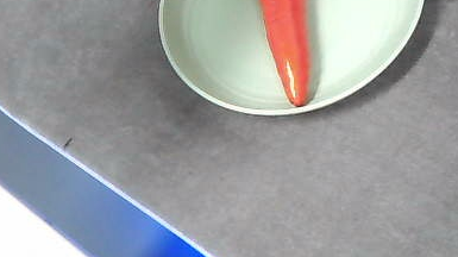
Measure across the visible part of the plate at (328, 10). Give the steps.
True size ≈ 19.4 cm
Opposite edges: (160, 10), (420, 10)
Apparent size = 420 - 160 = 260 px
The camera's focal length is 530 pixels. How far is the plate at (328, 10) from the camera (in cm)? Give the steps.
Distance from the camera = focal length · true size / apparent size = 530 · 19.4 / 260 = 39.5 cm
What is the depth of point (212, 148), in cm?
40.0
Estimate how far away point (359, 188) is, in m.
0.364
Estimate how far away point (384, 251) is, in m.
0.347
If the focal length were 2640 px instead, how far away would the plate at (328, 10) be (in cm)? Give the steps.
Distance from the camera = focal length · true size / apparent size = 2640 · 19.4 / 260 = 197.0 cm
